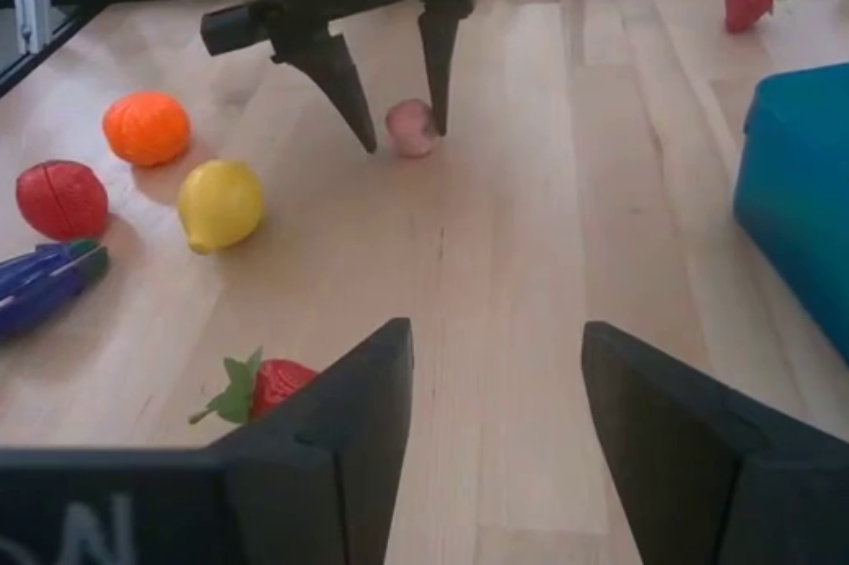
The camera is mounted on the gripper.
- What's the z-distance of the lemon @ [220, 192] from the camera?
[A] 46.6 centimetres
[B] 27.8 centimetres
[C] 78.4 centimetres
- [B]
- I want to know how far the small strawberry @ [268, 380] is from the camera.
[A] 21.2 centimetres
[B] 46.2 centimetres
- [A]
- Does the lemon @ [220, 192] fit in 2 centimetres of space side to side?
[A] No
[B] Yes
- [A]
